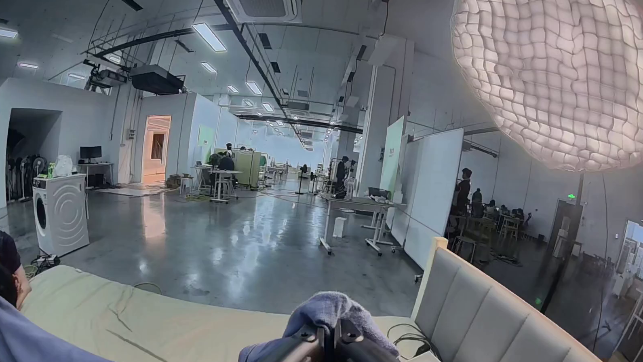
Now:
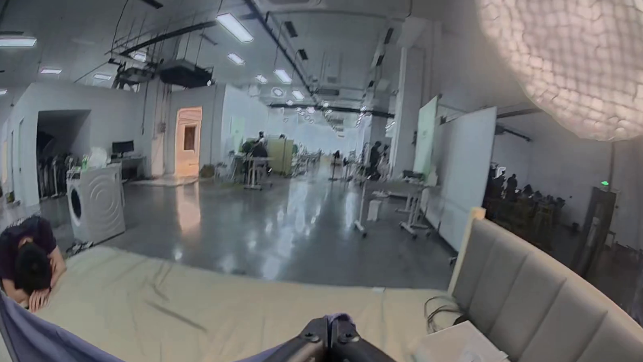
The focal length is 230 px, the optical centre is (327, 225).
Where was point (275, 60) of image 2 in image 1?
[247, 72]
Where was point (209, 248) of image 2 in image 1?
[174, 265]
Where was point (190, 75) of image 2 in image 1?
[162, 82]
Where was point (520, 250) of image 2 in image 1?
[482, 284]
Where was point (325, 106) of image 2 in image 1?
[295, 120]
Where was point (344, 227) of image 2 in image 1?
[310, 245]
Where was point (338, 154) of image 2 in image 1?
[305, 168]
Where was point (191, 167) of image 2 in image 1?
[158, 177]
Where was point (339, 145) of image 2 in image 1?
[307, 159]
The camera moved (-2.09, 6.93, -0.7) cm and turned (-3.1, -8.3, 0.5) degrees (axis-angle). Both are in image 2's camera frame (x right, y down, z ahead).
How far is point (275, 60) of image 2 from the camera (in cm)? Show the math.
Match in image 1: (247, 72)
Lens distortion: too large to triangulate
Estimated depth ≈ 597.5 cm
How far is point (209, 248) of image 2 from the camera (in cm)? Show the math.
Match in image 1: (174, 265)
Lens distortion: too large to triangulate
Estimated depth ≈ 223.8 cm
